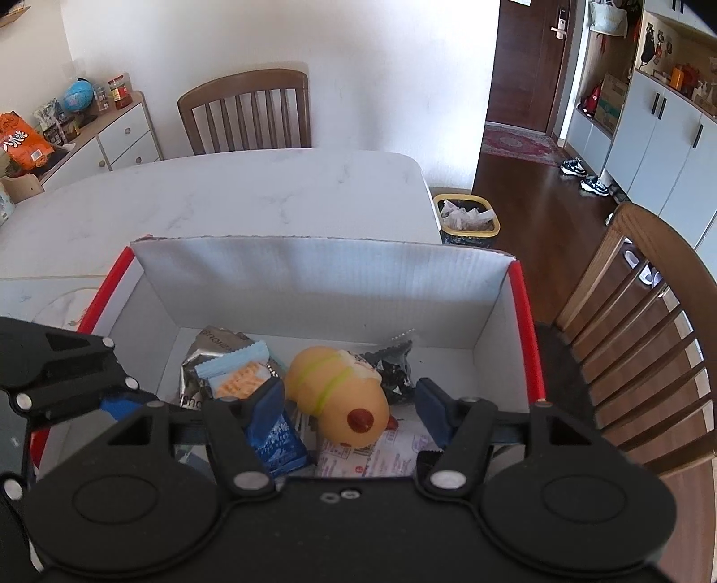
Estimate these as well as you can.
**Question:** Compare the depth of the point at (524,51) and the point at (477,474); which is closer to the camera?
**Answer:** The point at (477,474).

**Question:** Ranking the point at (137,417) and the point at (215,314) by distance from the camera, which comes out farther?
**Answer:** The point at (215,314).

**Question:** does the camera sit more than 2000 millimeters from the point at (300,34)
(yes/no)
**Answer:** No.

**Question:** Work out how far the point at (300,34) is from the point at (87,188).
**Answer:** 787 millimeters.

